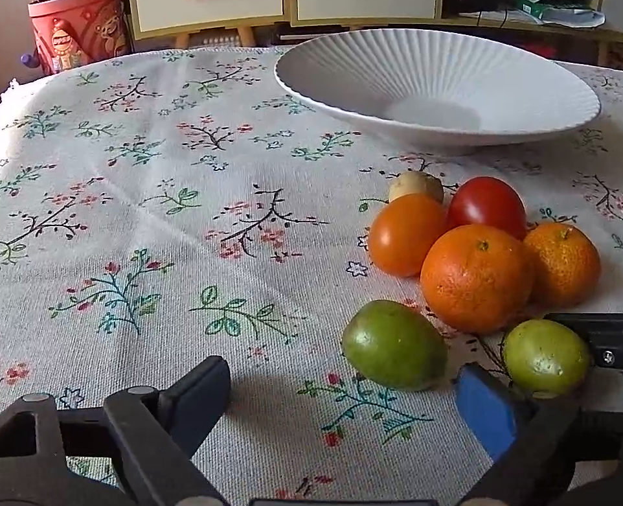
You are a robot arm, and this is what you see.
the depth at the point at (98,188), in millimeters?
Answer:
251mm
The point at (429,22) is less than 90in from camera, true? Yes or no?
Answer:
yes
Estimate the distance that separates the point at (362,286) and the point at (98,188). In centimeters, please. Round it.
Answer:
16cm
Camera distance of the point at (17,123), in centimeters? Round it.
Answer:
31cm
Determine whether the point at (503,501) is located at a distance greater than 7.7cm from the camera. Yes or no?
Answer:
no
